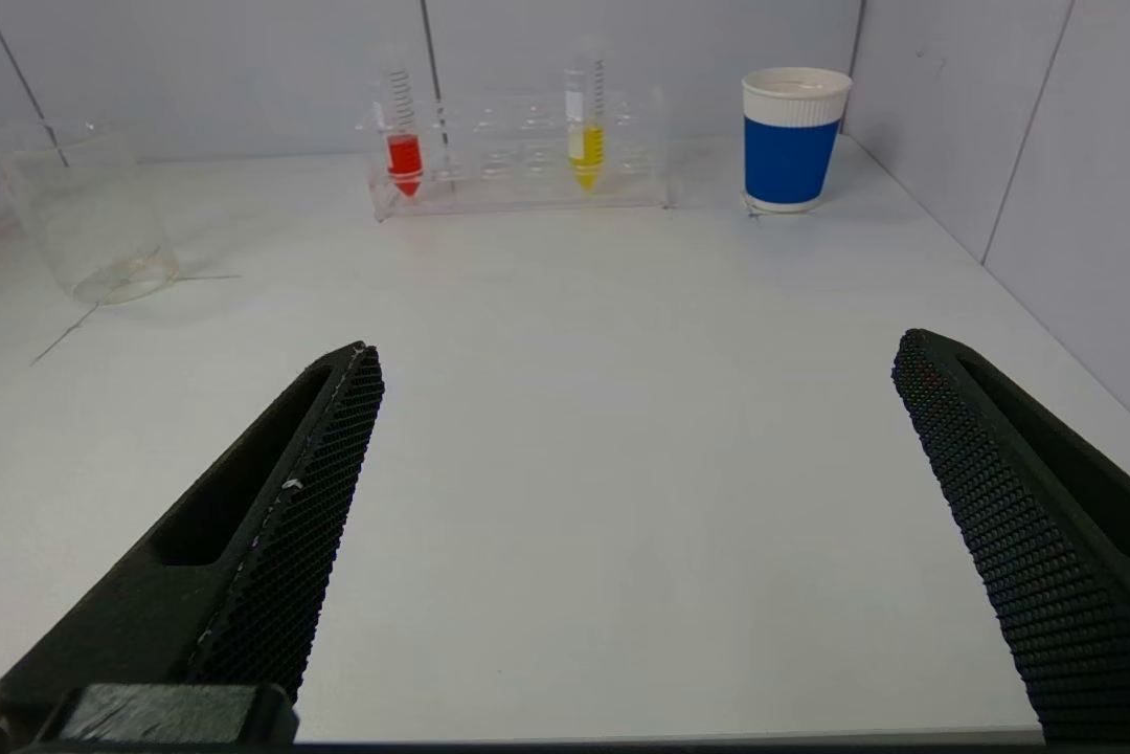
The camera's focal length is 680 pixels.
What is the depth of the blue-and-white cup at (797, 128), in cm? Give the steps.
True span ≈ 11.1 cm
Endpoints: (797, 67), (797, 212)
Span in the image = 212 - 67 = 145 px
Distance = focal length · true span / span in the image = 680 · 11.1 / 145 = 52.1 cm
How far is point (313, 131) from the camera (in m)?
0.69
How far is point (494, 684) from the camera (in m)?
0.23
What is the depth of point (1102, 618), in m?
0.07
